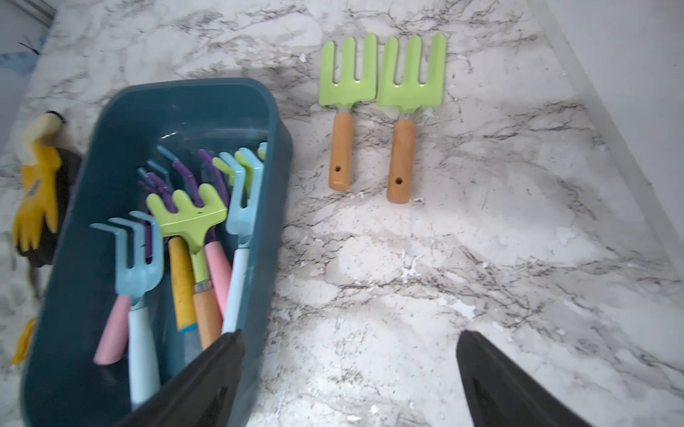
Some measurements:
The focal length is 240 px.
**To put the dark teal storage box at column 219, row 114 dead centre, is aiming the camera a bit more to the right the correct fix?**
no

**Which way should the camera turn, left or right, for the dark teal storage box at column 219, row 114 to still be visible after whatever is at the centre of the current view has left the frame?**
left

